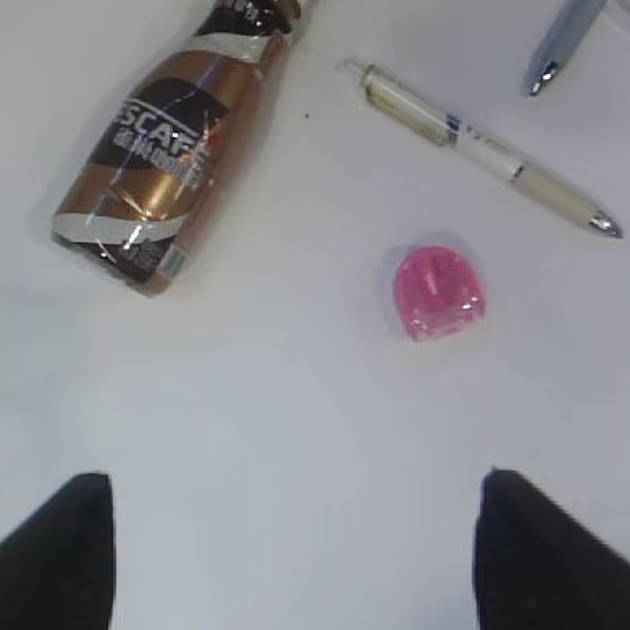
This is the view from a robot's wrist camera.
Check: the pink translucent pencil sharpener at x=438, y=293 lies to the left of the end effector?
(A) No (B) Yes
(A)
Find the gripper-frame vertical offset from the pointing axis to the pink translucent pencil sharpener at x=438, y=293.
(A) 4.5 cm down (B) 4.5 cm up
(A)
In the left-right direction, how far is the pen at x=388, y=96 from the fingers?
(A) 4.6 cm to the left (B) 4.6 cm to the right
(B)
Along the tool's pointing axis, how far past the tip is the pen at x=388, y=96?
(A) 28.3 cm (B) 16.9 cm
(A)
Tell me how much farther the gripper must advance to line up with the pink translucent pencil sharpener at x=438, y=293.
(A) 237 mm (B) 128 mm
(A)
